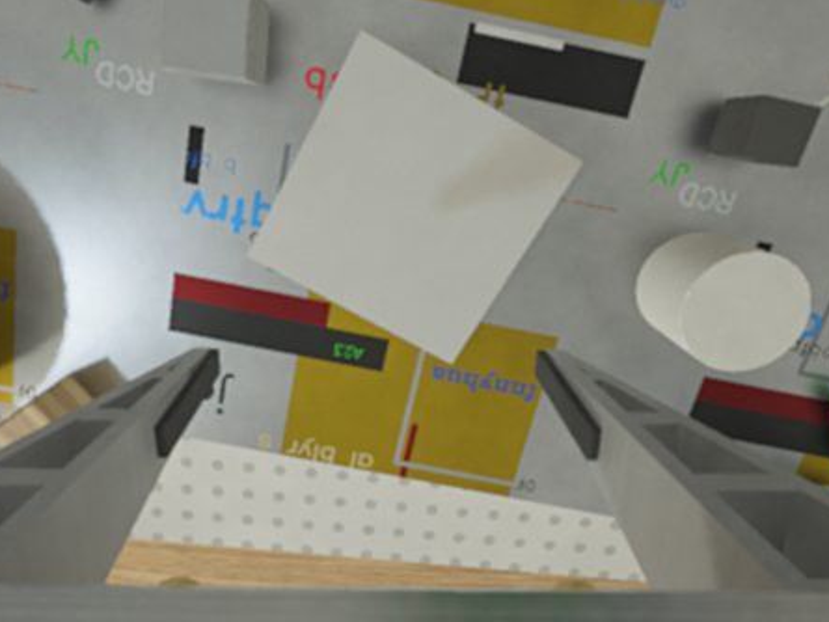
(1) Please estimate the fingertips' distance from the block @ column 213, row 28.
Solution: It's 117 millimetres.
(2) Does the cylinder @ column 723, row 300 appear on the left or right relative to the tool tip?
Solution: Right for the cylinder @ column 723, row 300.
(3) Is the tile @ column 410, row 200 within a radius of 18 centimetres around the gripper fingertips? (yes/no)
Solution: yes
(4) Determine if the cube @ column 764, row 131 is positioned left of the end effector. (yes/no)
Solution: no
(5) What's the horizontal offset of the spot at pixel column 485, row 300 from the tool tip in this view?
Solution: Should be 43 millimetres to the right.
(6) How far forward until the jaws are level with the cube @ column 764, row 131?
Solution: Around 63 millimetres to go.
